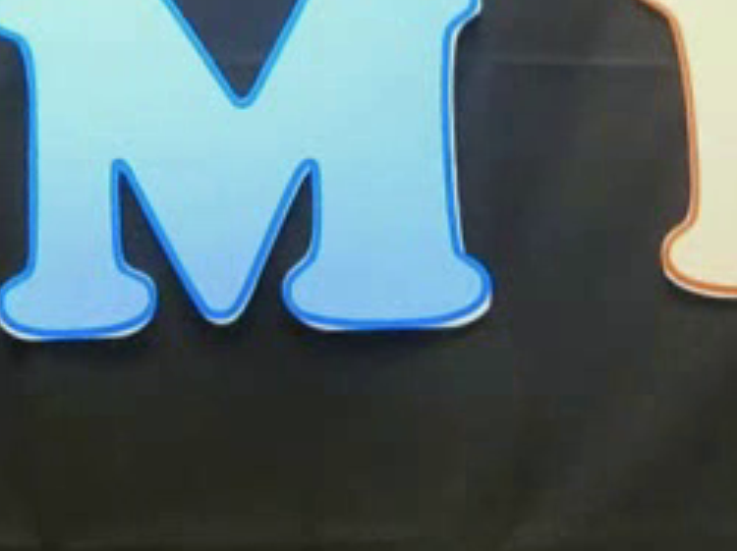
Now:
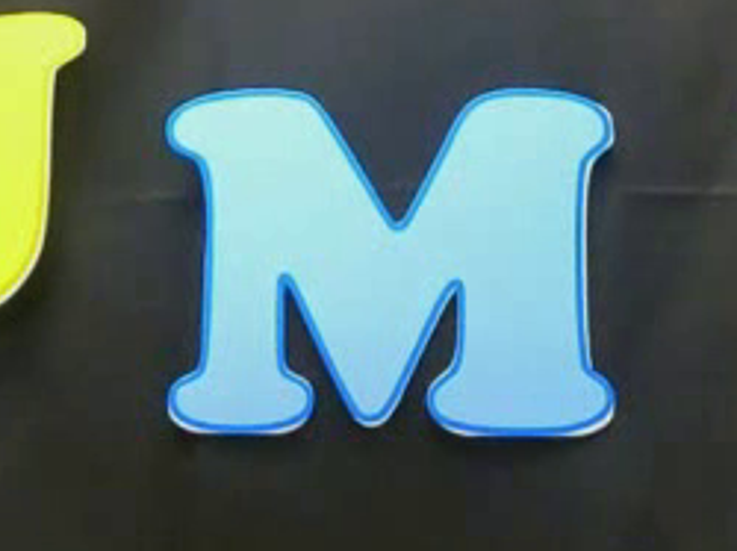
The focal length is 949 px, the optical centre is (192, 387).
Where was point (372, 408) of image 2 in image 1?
[222, 303]
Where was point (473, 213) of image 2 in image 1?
[326, 86]
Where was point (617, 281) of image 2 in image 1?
[489, 158]
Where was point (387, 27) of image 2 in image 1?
out of view
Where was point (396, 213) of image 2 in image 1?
[240, 89]
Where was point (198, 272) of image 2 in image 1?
[23, 163]
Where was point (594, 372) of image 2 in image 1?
[466, 256]
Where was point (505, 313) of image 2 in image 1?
[366, 194]
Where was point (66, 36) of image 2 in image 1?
out of view
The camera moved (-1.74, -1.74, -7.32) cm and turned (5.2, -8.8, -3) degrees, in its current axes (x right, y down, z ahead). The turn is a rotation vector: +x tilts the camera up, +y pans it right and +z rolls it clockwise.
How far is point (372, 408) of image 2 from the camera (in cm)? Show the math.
In image 1: (222, 303)
Lens distortion: too large to triangulate
Estimated depth ≈ 69.5 cm
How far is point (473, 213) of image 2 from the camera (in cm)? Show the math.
In image 1: (326, 86)
Lens distortion: too large to triangulate
Estimated depth ≈ 67.7 cm
